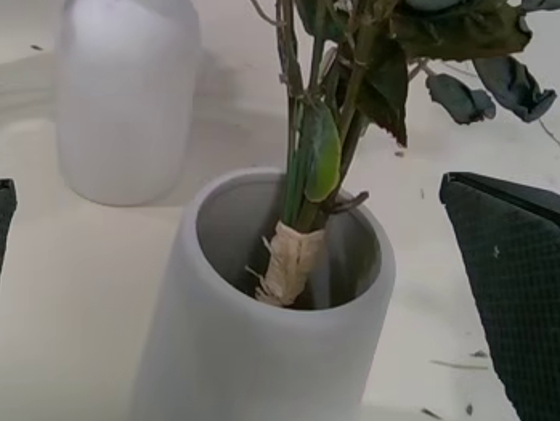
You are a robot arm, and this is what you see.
So how far away from us is the surface at column 373, row 37 in this picture?
[a] 29.9 centimetres [b] 14.7 centimetres [c] 7.2 centimetres
Answer:
[b] 14.7 centimetres
What distance is the surface at column 116, row 172 from the camera at?
[a] 59.8 centimetres [b] 199.6 centimetres [c] 109.3 centimetres [d] 32.7 centimetres
Answer:
[d] 32.7 centimetres
does the surface at column 174, row 159 sit further than 70 centimetres away from the lens
[a] No [b] Yes
Answer:
[a] No
please estimate depth for the surface at column 331, row 116
[a] 11.5 centimetres [b] 16.3 centimetres [c] 23.0 centimetres
Answer:
[b] 16.3 centimetres
Estimate the true distance between the surface at column 174, row 159 and the surface at column 212, row 367.
[a] 18.5 centimetres [b] 10.6 centimetres [c] 32.3 centimetres [d] 56.3 centimetres
Answer:
[a] 18.5 centimetres
Checking: how far is the surface at column 308, row 102 from my camera right now?
[a] 30.7 centimetres [b] 16.6 centimetres
Answer:
[b] 16.6 centimetres
Find the depth of the surface at column 212, row 367.
[a] 8.6 centimetres [b] 68.1 centimetres [c] 34.1 centimetres [d] 17.1 centimetres
Answer:
[d] 17.1 centimetres
